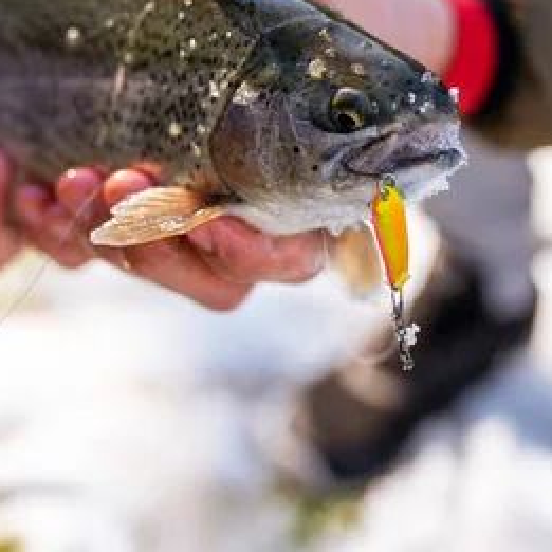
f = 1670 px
the red sleeve cuff near (468, 43) camera range = 754 mm
point (185, 388) camera range = 1003 mm
the fishing lure near (394, 259) camera range = 563 mm
point (216, 172) camera range = 630 mm
point (87, 132) camera range = 700 mm
point (379, 138) camera range = 576 mm
spatial distance point (216, 172) to the red sleeve cuff near (468, 43) = 169 mm
